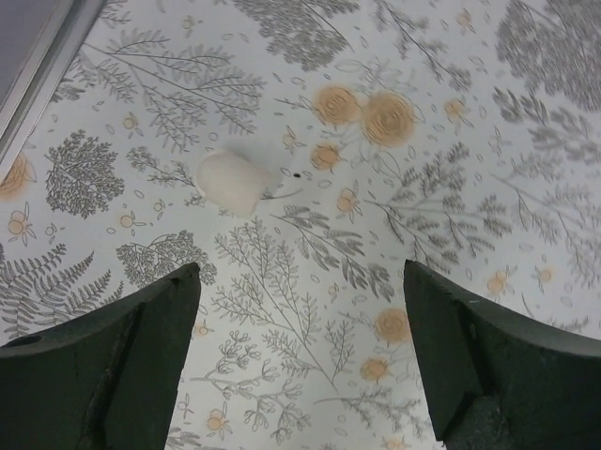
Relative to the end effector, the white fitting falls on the left.
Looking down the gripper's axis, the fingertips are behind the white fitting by 7.9cm.
